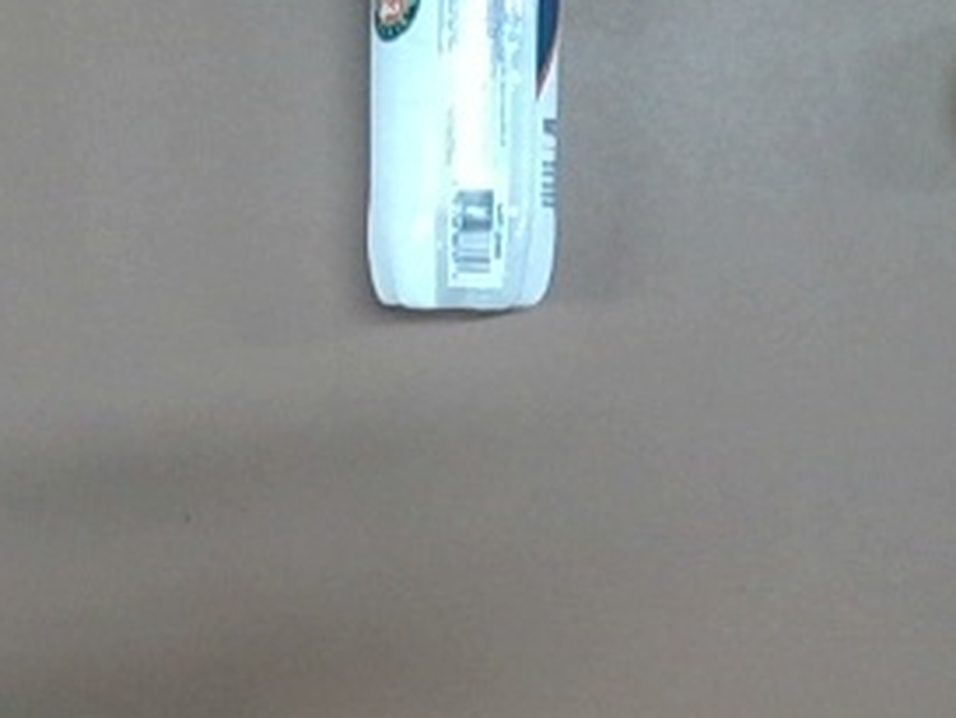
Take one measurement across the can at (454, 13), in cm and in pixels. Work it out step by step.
True size ≈ 7.1 cm
Edge pixels: (374, 13), (559, 14)
Size in pixels = √((559 − 374)² + (14 − 13)²) = 185 px
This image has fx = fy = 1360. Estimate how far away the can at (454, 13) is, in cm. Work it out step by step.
Distance = focal length × true size / size in pixels = 1360 × 7.1 / 185 = 52.2 cm
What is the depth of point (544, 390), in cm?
60.4
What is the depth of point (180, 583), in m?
0.626
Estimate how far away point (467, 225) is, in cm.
52.0
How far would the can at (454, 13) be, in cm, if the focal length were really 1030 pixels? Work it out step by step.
Distance = focal length × true size / size in pixels = 1030 × 7.1 / 185 = 39.5 cm
